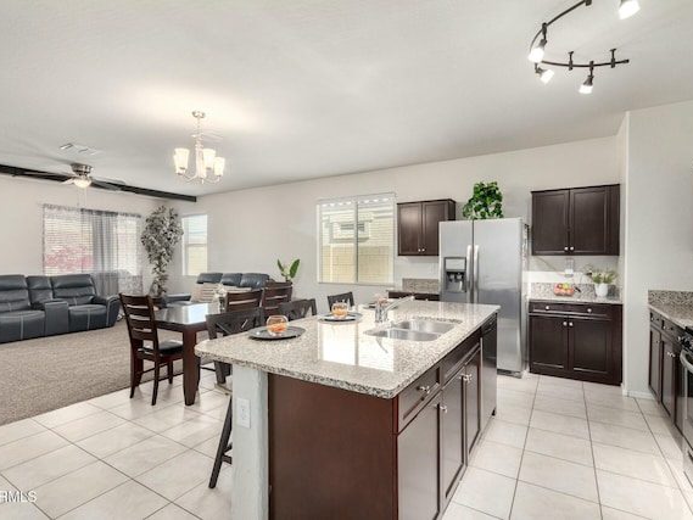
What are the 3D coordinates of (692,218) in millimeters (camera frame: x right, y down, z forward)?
(3117, -374, 3387)

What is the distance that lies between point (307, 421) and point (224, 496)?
3.42 feet

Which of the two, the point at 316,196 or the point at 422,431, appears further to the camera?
the point at 316,196

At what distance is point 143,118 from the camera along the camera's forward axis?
12.1 ft

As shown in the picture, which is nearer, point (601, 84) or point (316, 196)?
point (601, 84)

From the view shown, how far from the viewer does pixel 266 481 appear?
64.1 inches

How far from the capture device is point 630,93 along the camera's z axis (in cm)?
323

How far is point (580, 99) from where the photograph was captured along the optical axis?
10.9 feet

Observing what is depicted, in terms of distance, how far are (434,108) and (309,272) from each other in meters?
3.91

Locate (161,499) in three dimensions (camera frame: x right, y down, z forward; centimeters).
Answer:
(-104, 135, 206)

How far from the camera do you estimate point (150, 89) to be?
9.96 ft

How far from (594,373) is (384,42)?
384cm

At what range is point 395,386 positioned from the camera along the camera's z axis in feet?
4.13

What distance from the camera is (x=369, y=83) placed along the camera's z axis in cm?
300

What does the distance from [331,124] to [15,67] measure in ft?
8.56

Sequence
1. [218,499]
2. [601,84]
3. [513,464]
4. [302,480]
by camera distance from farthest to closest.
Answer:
[601,84], [513,464], [218,499], [302,480]

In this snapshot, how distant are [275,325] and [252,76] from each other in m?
2.01

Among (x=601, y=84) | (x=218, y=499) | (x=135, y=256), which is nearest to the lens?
(x=218, y=499)

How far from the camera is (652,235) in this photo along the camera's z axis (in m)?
3.55

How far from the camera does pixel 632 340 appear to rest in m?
3.64

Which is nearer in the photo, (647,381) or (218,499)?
(218,499)

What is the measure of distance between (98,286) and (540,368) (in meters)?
7.95

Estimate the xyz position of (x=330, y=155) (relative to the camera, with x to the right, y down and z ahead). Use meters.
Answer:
(-0.22, -1.46, 5.13)
